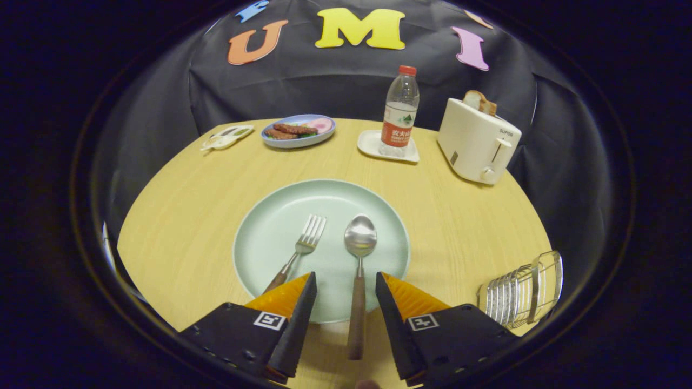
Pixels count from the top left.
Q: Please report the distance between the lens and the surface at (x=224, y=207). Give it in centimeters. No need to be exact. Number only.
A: 23
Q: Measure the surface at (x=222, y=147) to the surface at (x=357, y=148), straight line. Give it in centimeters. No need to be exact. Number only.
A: 39
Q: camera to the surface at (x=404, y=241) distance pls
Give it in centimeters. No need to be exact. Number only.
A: 18
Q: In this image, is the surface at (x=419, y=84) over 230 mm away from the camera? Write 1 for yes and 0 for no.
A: 1
